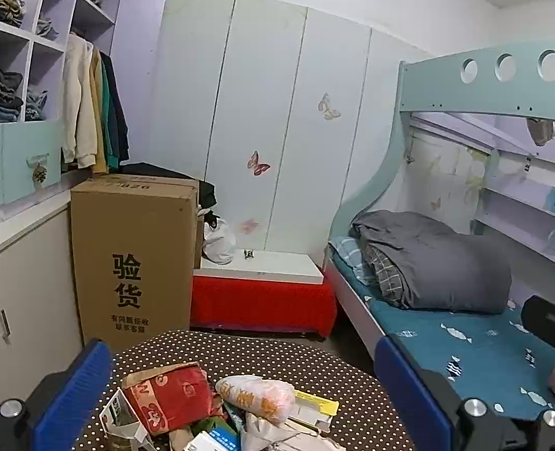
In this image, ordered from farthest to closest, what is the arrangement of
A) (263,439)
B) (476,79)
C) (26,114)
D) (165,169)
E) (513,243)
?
(513,243) > (165,169) > (476,79) > (26,114) > (263,439)

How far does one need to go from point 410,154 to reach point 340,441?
184.9 centimetres

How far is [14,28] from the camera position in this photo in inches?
21.58

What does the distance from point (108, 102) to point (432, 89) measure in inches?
59.99

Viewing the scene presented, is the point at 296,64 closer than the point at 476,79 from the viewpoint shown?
No

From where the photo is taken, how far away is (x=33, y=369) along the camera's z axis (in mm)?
692

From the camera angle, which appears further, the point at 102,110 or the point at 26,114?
the point at 102,110

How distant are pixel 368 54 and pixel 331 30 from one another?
25.7 centimetres

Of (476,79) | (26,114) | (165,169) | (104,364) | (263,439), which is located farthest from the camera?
(165,169)

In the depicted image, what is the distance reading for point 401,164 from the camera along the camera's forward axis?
1887 mm

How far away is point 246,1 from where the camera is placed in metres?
1.46

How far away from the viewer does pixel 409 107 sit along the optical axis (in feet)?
5.35

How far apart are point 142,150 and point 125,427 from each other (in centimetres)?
153.0

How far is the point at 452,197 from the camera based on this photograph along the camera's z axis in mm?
2013

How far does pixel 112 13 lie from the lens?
1.25 meters

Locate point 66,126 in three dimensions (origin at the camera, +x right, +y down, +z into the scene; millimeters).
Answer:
(-768, -390, 967)

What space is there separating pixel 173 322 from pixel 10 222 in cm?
71.6

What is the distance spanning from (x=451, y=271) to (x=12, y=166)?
1.80m

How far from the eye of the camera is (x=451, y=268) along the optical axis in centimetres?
138.9

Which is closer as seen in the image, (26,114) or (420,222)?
(26,114)

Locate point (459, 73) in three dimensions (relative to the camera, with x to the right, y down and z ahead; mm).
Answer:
(856, -707, 1190)

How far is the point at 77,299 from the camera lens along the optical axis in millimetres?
1075

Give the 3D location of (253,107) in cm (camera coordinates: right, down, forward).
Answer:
(-12.0, -64.2, 165.1)
